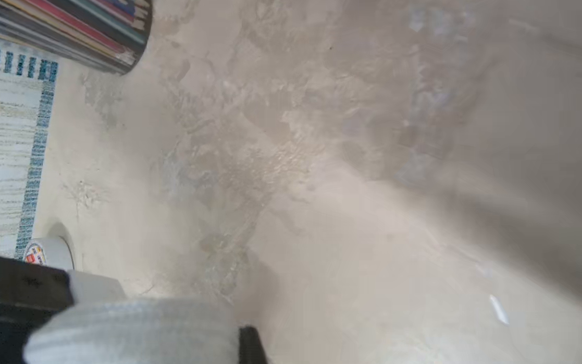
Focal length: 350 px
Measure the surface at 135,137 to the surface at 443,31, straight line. 23.7 cm
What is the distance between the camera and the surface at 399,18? 16.6 cm
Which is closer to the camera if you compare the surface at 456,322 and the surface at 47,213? the surface at 456,322
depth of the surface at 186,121 24.8 cm
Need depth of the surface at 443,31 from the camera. 15.7 cm
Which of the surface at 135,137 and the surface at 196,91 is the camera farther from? the surface at 135,137
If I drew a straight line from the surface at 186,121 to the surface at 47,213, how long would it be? 27.1 cm
